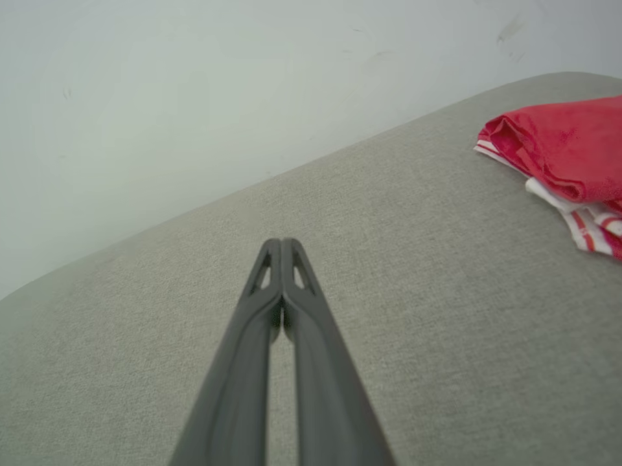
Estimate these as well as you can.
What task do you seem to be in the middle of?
Probably handling or folding cloth
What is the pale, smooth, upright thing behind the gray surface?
A wall
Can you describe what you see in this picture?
A closed gray gripper points out over a plain gray surface beside a pale wall, with some red and white fabric at the right edge.
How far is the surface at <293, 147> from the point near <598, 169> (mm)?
496 mm.
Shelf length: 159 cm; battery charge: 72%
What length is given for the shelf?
159 cm
